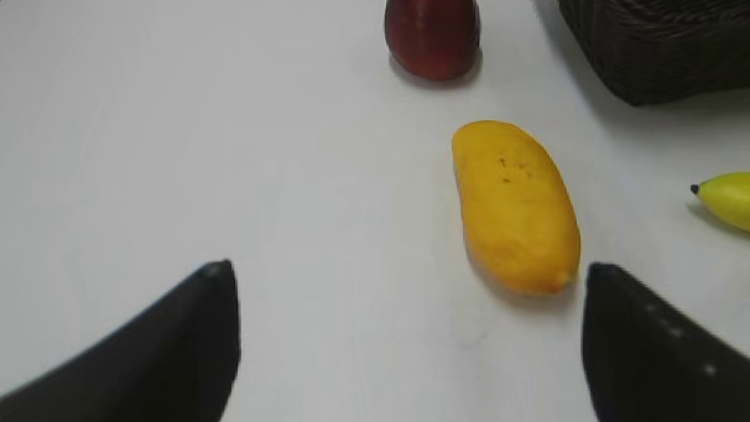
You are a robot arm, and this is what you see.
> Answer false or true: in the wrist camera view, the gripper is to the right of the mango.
false
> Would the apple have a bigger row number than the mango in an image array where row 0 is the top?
no
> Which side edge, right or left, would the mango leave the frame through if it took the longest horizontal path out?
left
